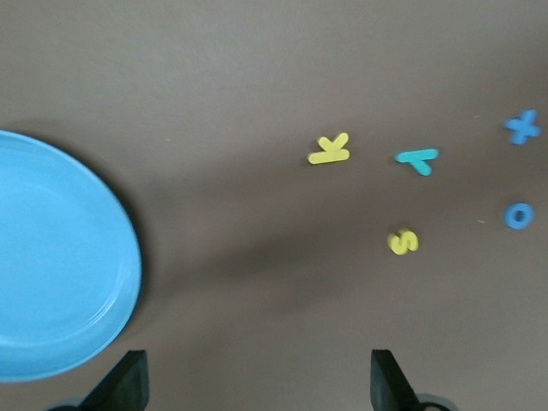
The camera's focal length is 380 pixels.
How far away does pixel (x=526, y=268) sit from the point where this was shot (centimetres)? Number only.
35.9
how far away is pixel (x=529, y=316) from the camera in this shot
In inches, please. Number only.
14.6
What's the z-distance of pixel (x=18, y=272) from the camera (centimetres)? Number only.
29.7
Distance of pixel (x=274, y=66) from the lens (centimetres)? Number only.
29.2
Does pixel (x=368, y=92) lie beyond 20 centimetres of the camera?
Yep.
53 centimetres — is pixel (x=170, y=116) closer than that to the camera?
Yep.
